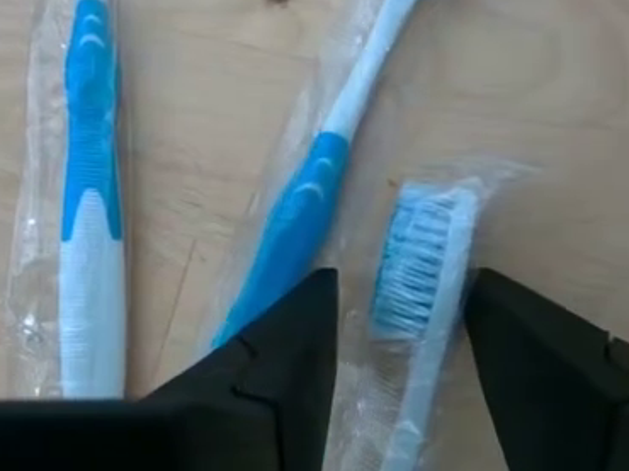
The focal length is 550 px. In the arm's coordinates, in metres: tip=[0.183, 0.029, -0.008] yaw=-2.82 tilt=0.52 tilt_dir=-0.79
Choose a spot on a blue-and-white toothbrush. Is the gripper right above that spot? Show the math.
Blue-and-white toothbrush: at (429, 235)
Spot straight below the gripper: (405, 285)
Error right in the picture ~ 0.005 m
Error up in the picture ~ 0.010 m
Picture right, in the arm's axes = (cos(yaw), sin(yaw)) = (cos(-2.82), sin(-2.82)) = (-0.949, -0.316)
Picture up, in the arm's axes = (-sin(yaw), cos(yaw)) = (0.316, -0.949)
Move = error right * picture right + error up * picture up = 0.005 * (-0.949, -0.316) + 0.010 * (0.316, -0.949) = (-0.002, -0.011) m
Target = tip + move = (0.183, 0.029) + (-0.002, -0.011) = (0.181, 0.018) m
Distance to move = sqrt((-0.002)**2 + (-0.011)**2) = 0.011 m
Lined up (within 0.02 m)? 0.011 < 0.02, so yes
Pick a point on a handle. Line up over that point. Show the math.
Handle: at (301, 216)
Spot straight below the gripper: (405, 285)
Error right in the picture ~ -0.023 m
Error up in the picture ~ 0.014 m
Picture right, in the arm's axes = (cos(yaw), sin(yaw)) = (cos(-2.82), sin(-2.82)) = (-0.949, -0.316)
Picture up, in the arm's axes = (-sin(yaw), cos(yaw)) = (0.316, -0.949)
Move = error right * picture right + error up * picture up = -0.023 * (-0.949, -0.316) + 0.014 * (0.316, -0.949) = (0.026, -0.006) m
Target = tip + move = (0.183, 0.029) + (0.026, -0.006) = (0.209, 0.023) m
Distance to move = sqrt(0.026**2 + (-0.006)**2) = 0.027 m
Already lined up (within 0.02 m)? 0.027 >= 0.02, so no
